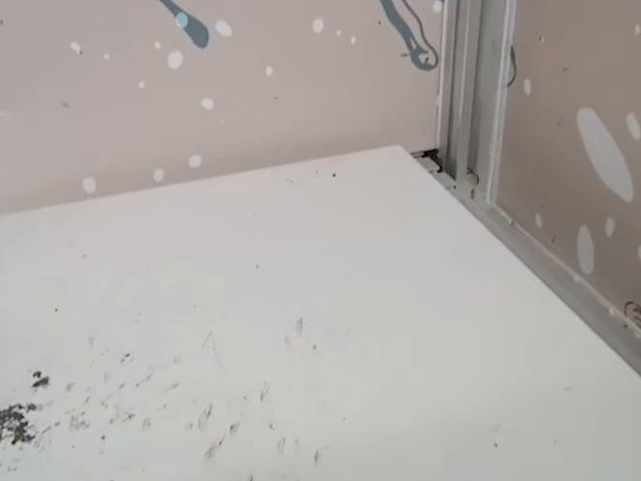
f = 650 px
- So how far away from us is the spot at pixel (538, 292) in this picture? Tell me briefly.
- About 35.5 centimeters.
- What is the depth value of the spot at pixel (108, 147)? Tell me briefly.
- About 48.4 centimeters from the camera.
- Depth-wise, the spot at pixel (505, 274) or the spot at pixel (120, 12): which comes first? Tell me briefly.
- The spot at pixel (505, 274) sits closer.
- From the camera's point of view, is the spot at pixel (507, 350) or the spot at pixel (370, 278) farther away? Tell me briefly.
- The farther one is the spot at pixel (370, 278).
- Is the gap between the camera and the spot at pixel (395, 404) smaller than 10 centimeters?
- no
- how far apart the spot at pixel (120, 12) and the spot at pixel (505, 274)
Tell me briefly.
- roughly 29.7 centimeters
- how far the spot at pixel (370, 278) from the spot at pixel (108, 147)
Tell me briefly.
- The distance is about 23.0 centimeters.
